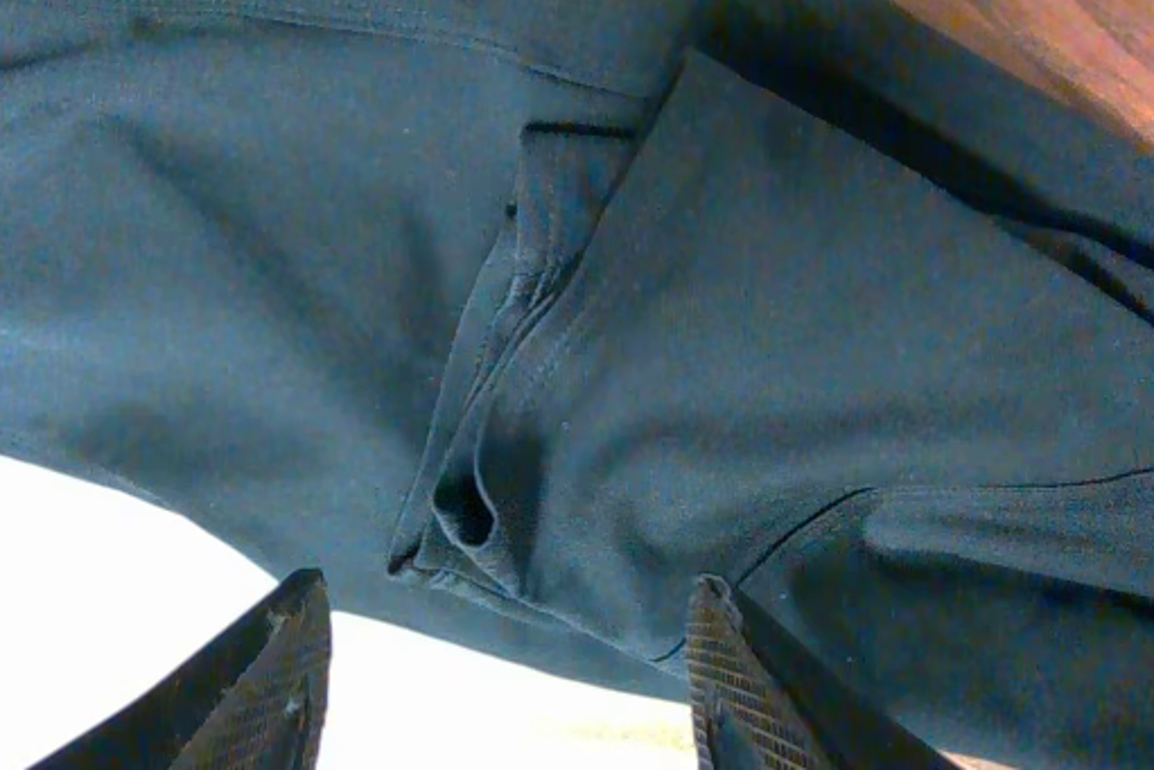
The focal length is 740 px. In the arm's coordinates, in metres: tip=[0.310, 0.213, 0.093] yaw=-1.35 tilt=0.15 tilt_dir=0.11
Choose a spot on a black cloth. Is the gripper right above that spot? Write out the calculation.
Black cloth: pixel (324, 247)
Where the gripper would land: (505, 400)
Error right in the image ≈ -0.046 m
Error up in the image ≈ 0.036 m
Image right, in the arm's axes = (cos(yaw), sin(yaw)) = (cos(-1.35), sin(-1.35)) = (0.219, -0.976)
Image up, in the arm's axes = (-sin(yaw), cos(yaw)) = (0.976, 0.219)
Move = error right × image right + error up × image up = -0.046 × (0.219, -0.976) + 0.036 × (0.976, 0.219) = (0.025, 0.053) m
New position = tip + move = (0.310, 0.213) + (0.025, 0.053) = (0.335, 0.266) m
Distance to move = √(0.025² + 0.053²) = 0.059 m
Lined up (within 0.02 m)? 0.059 ≥ 0.02, so no
